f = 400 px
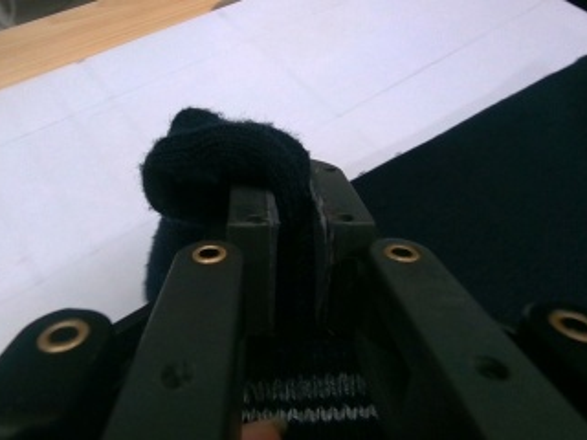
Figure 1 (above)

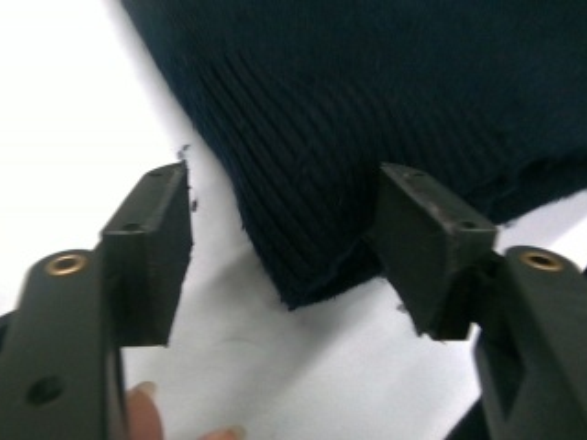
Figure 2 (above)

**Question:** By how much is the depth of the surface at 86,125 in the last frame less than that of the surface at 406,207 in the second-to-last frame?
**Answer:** 9.5 centimeters.

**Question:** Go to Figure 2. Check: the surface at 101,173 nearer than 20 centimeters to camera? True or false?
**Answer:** True.

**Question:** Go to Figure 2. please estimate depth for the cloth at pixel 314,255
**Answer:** 10.5 centimeters.

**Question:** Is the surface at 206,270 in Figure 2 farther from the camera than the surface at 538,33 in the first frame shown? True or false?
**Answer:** False.

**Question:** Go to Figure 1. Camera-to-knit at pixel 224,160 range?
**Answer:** 10.4 centimeters.

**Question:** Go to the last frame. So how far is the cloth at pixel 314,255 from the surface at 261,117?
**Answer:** 4.6 centimeters.

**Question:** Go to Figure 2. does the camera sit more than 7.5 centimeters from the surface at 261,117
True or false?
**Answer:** True.

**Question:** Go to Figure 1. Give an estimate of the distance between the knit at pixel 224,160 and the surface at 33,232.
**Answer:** 16.2 centimeters.

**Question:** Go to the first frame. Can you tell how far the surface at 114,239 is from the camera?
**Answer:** 21.1 centimeters.

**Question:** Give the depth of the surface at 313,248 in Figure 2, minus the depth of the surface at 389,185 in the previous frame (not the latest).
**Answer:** -13.6 centimeters.

